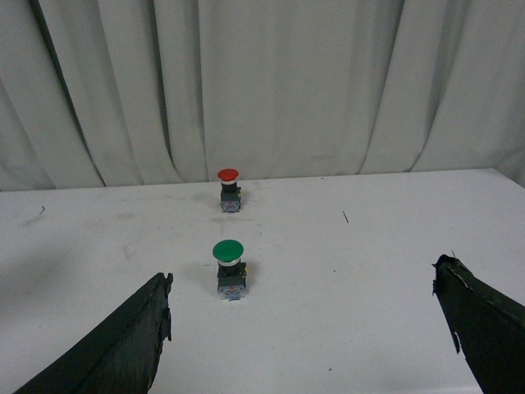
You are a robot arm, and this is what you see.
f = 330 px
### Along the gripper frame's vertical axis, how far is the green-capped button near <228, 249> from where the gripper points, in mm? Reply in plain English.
The TCP, moving up or down in the gripper frame to center on the green-capped button near <228, 249>, needs to go 186 millimetres down.

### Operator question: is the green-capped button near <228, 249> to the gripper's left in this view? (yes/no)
yes

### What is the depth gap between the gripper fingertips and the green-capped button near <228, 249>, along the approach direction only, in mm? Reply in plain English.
The axial distance from the jaws to the green-capped button near <228, 249> is 245 millimetres.

